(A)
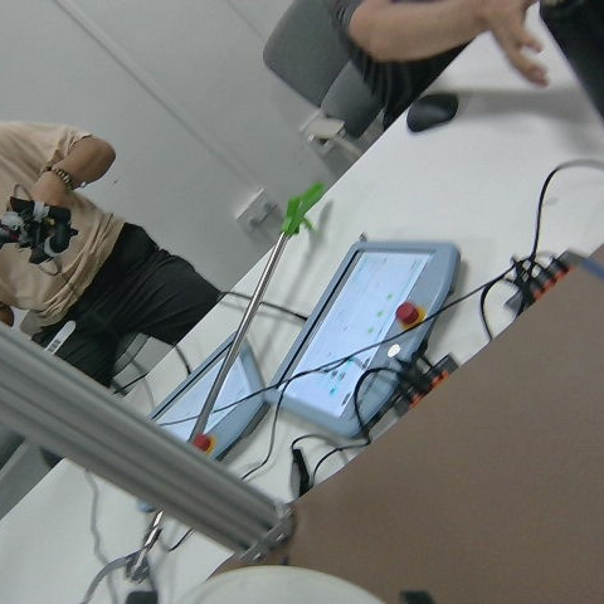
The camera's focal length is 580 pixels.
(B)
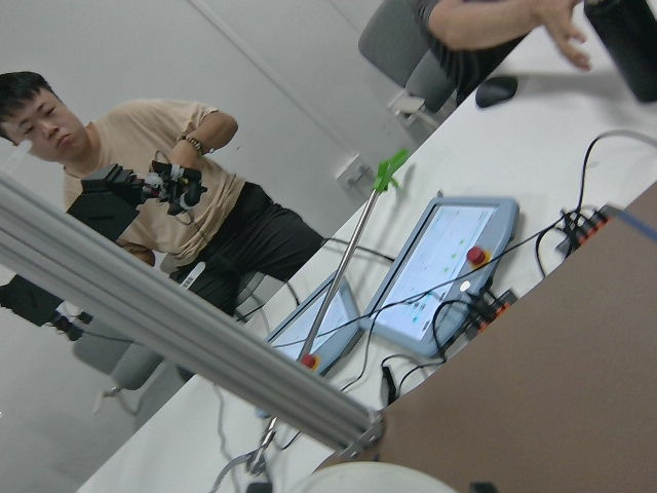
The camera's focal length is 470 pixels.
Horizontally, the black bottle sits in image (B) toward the right.
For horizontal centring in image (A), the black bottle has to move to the left.
